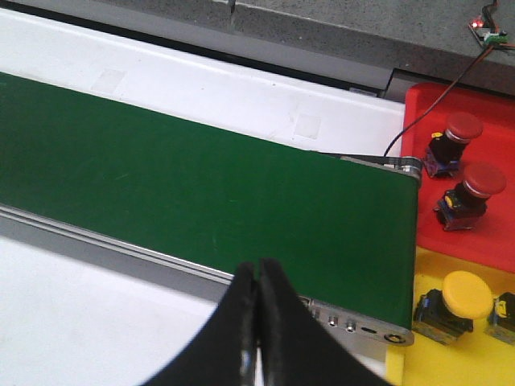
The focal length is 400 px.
If horizontal pixel positions are counted from the image's right edge, is the red button at 463,125's value larger or smaller than the gripper's?
Answer:
Smaller.
If the robot shifts sideways to the camera's left, does it go toward or away from the red tray at 488,244?
Answer:
Away from.
